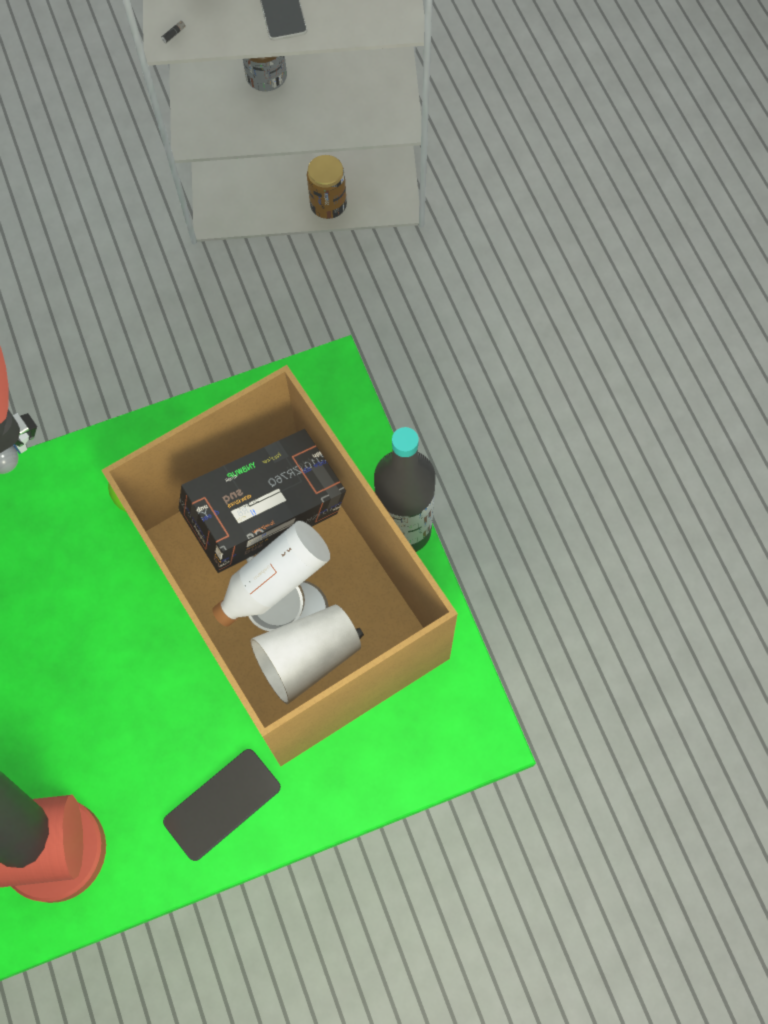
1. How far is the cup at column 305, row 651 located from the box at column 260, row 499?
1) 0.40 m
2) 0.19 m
2
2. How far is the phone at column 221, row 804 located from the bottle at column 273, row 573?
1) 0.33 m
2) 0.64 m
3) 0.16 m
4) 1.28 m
1
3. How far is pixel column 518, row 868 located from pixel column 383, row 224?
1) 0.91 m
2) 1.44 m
2
